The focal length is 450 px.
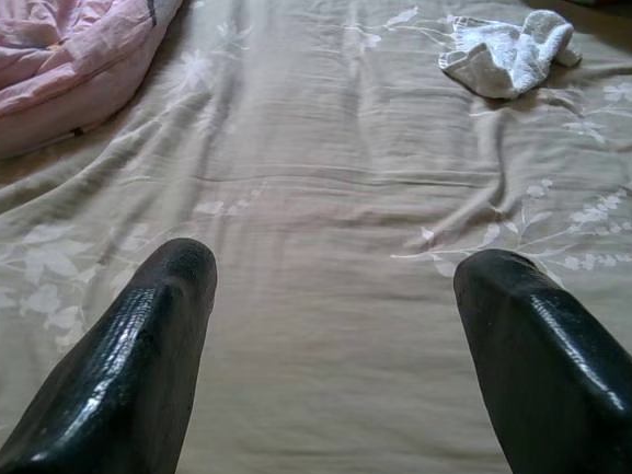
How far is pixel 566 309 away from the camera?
0.070 meters

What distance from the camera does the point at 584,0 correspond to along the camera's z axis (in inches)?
25.86

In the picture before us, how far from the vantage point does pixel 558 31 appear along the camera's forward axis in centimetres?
58.7

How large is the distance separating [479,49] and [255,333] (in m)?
0.446

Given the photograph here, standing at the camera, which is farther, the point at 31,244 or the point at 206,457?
the point at 31,244

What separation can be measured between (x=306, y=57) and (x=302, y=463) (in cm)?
48.5

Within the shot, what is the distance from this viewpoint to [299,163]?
1.559 ft

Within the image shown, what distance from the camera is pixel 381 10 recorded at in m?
0.656

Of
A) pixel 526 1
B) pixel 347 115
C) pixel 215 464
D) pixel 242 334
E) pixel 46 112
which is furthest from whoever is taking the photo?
pixel 526 1

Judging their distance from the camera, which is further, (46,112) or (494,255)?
(46,112)

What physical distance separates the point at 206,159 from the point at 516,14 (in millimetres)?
512

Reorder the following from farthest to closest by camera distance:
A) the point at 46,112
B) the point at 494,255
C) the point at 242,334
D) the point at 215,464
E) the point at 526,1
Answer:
the point at 526,1
the point at 46,112
the point at 242,334
the point at 215,464
the point at 494,255

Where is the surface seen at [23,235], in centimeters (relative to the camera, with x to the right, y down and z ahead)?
(-27.0, -0.1, 39.6)

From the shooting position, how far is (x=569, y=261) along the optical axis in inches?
16.55

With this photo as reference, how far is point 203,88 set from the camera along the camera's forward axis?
52.9cm

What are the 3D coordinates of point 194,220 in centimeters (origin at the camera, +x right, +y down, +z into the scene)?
(-11.8, -1.6, 42.2)

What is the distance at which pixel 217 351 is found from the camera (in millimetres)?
346

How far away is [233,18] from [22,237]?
0.415 metres

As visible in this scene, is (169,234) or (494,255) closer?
(494,255)

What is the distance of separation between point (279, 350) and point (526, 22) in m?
0.563

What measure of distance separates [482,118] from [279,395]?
1.328 feet

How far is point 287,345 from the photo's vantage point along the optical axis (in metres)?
0.352

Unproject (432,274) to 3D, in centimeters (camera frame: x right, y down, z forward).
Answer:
(10.4, 3.4, 40.2)
